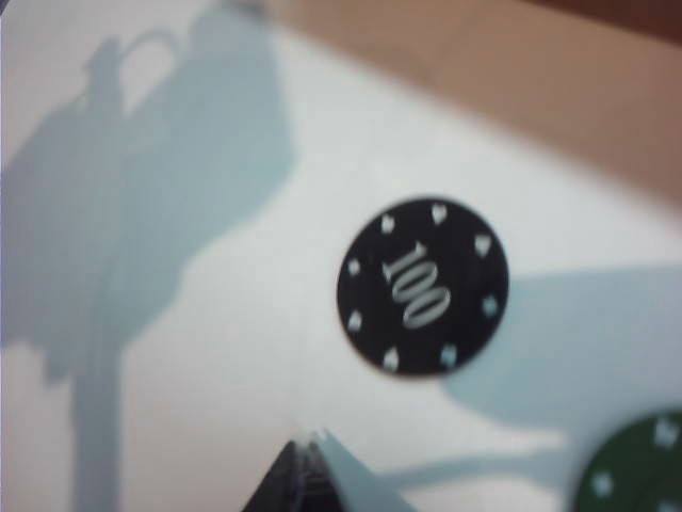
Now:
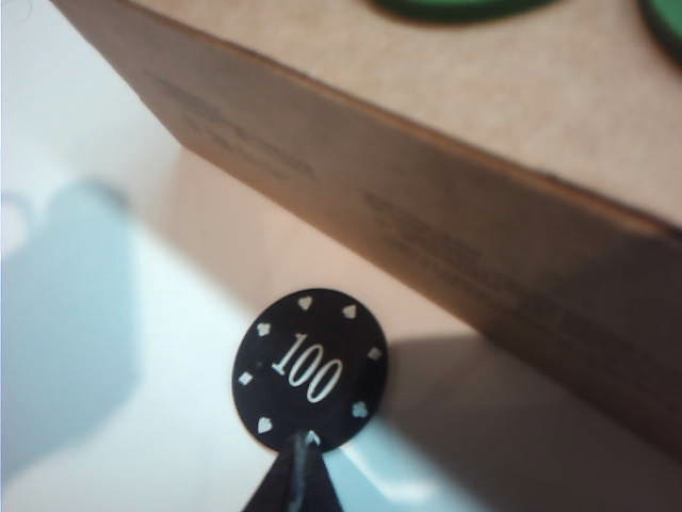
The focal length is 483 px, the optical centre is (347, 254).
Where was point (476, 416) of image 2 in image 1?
out of view
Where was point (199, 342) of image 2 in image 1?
[374, 123]
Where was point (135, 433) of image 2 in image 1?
[320, 208]
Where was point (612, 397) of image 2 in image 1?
out of view
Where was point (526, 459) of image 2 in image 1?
out of view
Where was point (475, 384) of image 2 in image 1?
out of view
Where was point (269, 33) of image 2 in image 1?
out of view
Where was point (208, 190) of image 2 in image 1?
out of view
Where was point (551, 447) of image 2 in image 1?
out of view
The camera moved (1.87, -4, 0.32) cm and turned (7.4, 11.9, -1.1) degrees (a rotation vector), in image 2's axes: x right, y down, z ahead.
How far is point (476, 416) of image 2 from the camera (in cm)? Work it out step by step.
In image 1: out of view, so can't triangulate
Depth ~ 9.7 cm
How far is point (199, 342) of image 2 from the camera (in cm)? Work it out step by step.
In image 1: (374, 123)
Lens distortion: small
Corrected for the turn = (374, 123) rotated by (-7.4, -11.9, 1.1) degrees = (275, 187)
Shift in y = 187 - 342 = -155 px
Pixels from centre = 187 - 254 = -67 px
Depth = (focal length * move down - pixels from centre * move ahead) / shift = (483 * (-4) - (-67) * 0.32) / (-155) = (-1932 - (-21.44)) / (-155) = -1910.56 / (-155) = 12.3 cm
